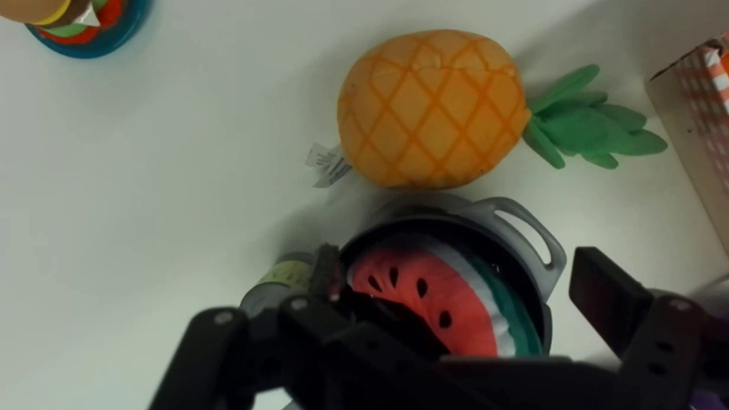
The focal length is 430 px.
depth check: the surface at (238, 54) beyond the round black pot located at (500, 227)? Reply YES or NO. YES
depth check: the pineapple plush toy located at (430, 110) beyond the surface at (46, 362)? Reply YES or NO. NO
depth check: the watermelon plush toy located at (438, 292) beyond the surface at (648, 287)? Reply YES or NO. NO
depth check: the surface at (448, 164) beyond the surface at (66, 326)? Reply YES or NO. NO
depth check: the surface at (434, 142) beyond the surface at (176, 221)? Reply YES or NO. NO
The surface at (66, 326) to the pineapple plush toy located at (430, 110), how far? 12.8 inches
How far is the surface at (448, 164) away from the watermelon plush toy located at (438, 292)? 2.5 inches
